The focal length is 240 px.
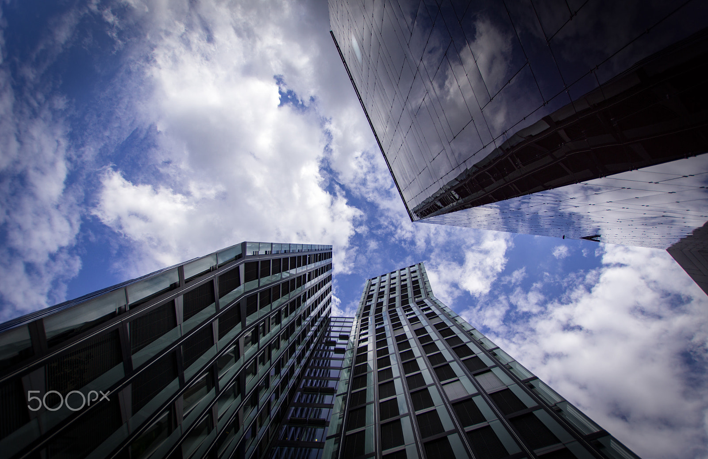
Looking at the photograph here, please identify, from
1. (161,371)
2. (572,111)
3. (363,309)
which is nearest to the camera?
(572,111)

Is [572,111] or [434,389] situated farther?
[434,389]

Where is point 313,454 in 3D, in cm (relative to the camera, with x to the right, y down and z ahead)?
(-395, 2214, 2352)

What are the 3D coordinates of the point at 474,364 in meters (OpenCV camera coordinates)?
(10.77, 12.12, 21.39)

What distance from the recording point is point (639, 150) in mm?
6824

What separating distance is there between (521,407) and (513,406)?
1.47 ft

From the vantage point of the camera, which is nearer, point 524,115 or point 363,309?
point 524,115

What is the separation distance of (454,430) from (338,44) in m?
41.2

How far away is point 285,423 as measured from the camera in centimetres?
2630

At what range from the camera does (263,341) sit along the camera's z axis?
20.7 metres

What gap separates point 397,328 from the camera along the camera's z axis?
1385 inches

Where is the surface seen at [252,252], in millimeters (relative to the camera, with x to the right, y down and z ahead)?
(-8024, 1828, 18766)

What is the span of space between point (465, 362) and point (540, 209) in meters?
15.1

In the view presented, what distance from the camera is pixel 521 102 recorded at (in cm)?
862

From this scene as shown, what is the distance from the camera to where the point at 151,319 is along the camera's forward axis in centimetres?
1035

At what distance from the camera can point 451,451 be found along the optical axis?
45.6ft

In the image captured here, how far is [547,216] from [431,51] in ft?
48.5

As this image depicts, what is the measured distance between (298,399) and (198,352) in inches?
924

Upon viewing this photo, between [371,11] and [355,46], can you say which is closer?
[371,11]

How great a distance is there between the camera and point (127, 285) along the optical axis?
9.22 meters

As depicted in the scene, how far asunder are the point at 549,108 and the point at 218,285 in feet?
58.2

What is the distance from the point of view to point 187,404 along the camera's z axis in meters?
12.5

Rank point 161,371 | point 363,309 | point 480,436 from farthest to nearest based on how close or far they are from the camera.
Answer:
point 363,309
point 480,436
point 161,371
